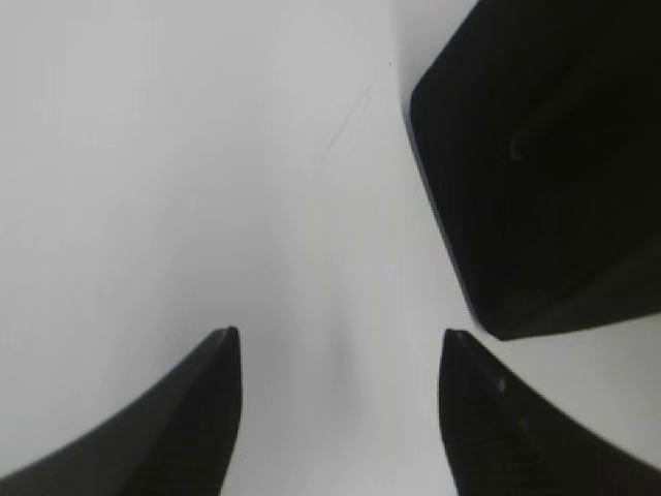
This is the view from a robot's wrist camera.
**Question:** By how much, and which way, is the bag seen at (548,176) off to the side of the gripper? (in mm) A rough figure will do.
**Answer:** In the left-right direction, the bag seen at (548,176) is displaced from the claw by 80 mm right.

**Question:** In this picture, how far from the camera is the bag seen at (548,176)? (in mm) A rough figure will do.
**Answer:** Along the camera's viewing axis, the bag seen at (548,176) is 196 mm out.

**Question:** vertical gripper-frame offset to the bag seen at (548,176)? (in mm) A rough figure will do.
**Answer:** Viewed through the wrist-mounted camera, the bag seen at (548,176) is displaced vertically from the gripper's boresight by 25 mm up.

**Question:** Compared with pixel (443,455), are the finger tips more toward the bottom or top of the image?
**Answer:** The finger tips are closer to the top edge than pixel (443,455).

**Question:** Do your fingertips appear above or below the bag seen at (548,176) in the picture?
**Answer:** The fingertips appear below the bag seen at (548,176) in the picture.

